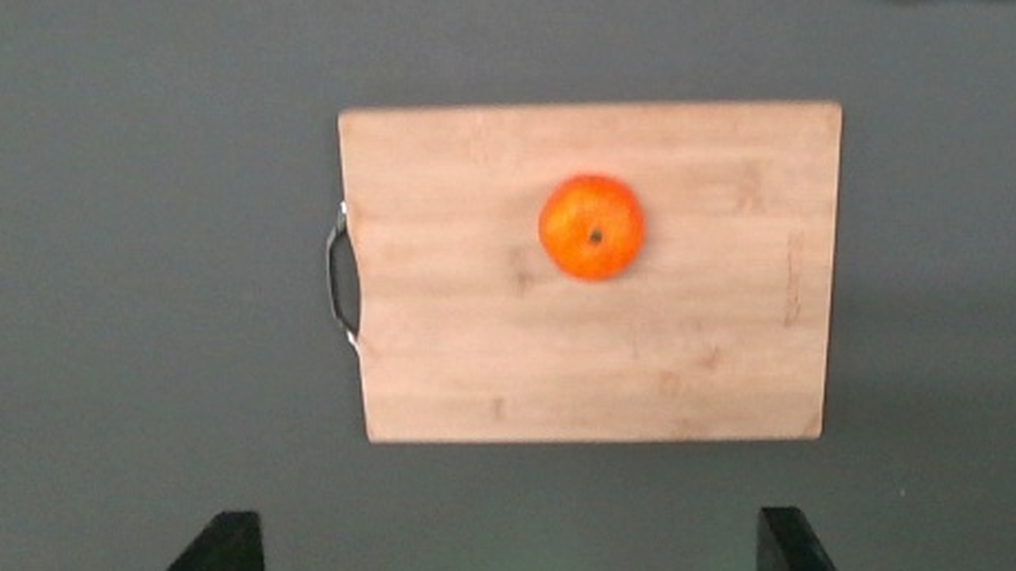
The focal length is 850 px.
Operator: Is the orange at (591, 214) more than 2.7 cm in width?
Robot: Yes.
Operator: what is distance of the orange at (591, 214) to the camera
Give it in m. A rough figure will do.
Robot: Estimated at 0.51 m.
